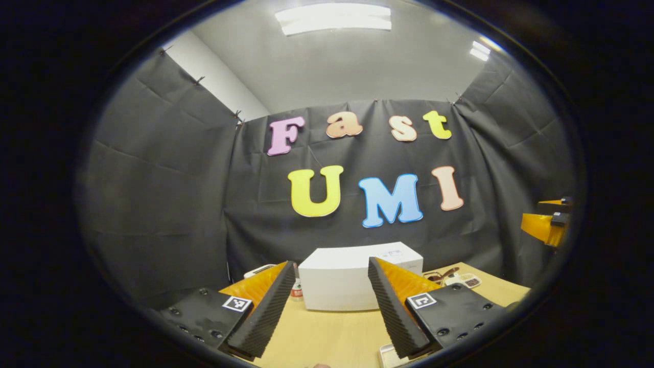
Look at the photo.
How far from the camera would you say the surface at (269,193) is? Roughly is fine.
The camera is 102 centimeters from the surface at (269,193).
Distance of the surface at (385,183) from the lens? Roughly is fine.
Roughly 94 centimeters.
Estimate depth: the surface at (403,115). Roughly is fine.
It's 107 centimeters away.
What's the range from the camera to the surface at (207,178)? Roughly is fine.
That's 89 centimeters.
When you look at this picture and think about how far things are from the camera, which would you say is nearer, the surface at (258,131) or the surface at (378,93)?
The nearer one is the surface at (258,131).
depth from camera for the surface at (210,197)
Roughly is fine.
It's about 89 centimeters away.
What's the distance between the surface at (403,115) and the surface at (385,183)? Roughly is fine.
Roughly 67 centimeters.
